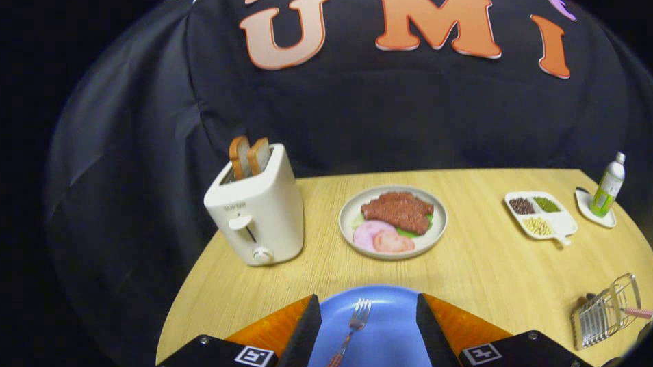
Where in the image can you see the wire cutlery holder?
[604, 312]

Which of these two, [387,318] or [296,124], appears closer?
[387,318]

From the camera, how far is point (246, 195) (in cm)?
29.4

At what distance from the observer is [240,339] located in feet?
0.255

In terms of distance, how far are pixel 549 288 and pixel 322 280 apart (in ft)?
1.193

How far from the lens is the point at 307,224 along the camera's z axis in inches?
17.99

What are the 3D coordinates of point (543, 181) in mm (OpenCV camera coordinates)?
(586, -32, 403)

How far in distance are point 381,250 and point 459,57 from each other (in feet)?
1.958

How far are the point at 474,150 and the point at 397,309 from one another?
1.914 ft

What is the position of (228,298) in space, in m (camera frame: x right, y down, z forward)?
(-0.177, 0.211, 0.304)

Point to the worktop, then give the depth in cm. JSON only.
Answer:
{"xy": [491, 261], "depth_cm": 25.8}

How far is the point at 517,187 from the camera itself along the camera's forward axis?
0.411m

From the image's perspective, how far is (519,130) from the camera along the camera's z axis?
483 mm

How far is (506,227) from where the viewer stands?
31.2cm

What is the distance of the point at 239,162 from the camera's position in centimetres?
36.1

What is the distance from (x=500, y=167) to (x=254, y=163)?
27.83 inches

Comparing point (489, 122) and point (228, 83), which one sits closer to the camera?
point (489, 122)

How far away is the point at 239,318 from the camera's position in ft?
0.874

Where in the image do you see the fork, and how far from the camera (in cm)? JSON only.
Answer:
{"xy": [341, 349], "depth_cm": 19.4}
